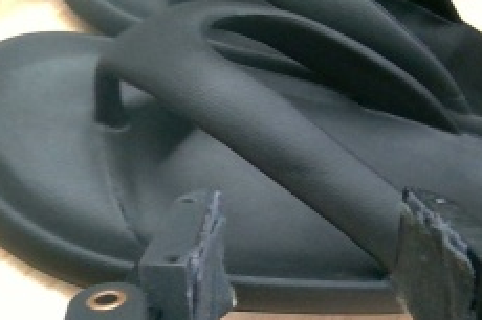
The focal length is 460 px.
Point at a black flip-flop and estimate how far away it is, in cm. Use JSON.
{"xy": [91, 120], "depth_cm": 17.4}
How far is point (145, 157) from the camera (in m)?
0.17
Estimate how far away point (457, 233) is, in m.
0.09
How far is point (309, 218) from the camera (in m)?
0.18
